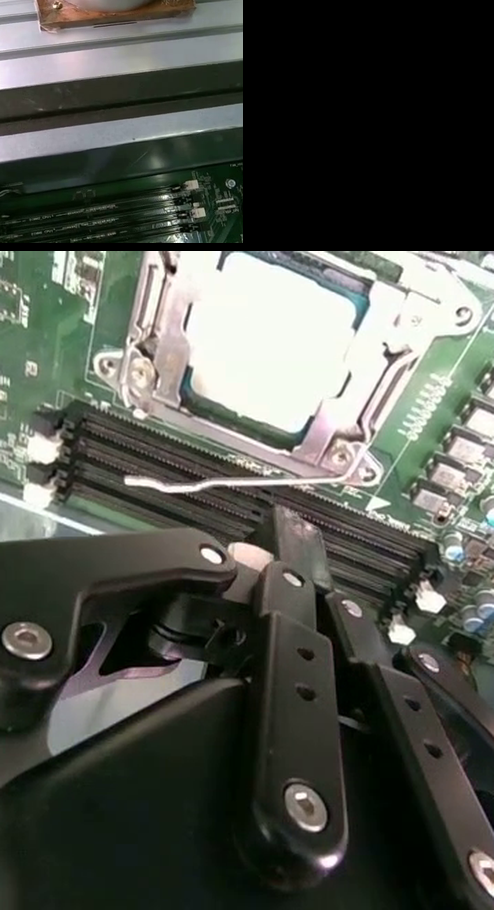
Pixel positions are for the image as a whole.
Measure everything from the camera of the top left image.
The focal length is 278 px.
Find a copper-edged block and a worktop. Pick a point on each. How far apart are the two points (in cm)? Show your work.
Copper-edged block: at (112, 15), depth ~ 27.2 cm
Worktop: at (71, 64), depth ~ 26.3 cm
Gap in the image plane ~ 6.6 cm
Depth gap = 27.2 - 26.3 = 0.9 cm
Total distance = sqrt(gap in the image plane**2 + depth gap**2) = sqrt(6.6**2 + 0.9**2) = 6.7 cm
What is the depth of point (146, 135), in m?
0.071
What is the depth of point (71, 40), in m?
0.270
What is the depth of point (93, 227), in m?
0.210
